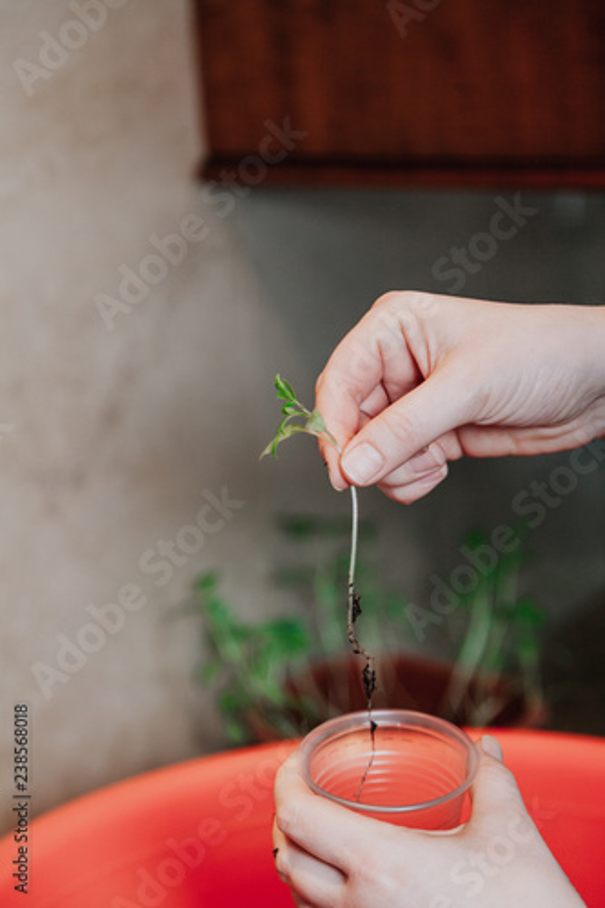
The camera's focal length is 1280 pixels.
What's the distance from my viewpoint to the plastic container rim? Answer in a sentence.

I'd estimate 49.7cm.

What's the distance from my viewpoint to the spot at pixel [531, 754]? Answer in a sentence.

I'd estimate 54.3cm.

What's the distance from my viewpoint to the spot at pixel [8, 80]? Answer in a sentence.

I'd estimate 78.2cm.

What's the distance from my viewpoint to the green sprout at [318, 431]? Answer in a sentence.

I'd estimate 52.5cm.

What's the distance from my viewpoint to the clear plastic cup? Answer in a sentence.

I'd estimate 49.2cm.

